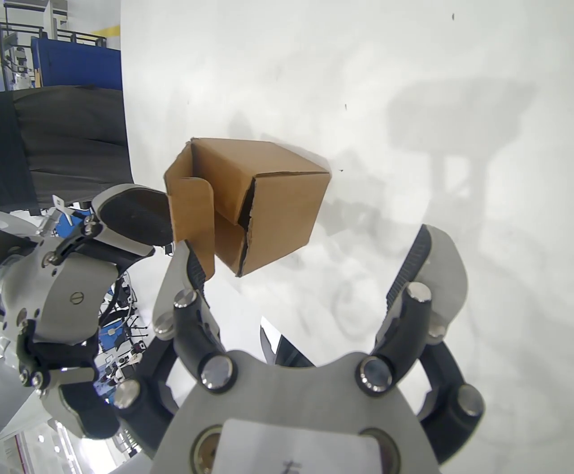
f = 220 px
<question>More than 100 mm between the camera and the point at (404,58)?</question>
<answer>Yes</answer>
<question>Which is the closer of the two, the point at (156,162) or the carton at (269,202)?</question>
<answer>The carton at (269,202)</answer>
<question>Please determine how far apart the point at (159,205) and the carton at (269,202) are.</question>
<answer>73 mm</answer>
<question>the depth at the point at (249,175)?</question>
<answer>120 mm</answer>
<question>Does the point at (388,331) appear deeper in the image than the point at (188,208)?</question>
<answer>No</answer>
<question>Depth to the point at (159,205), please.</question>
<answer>136 mm</answer>
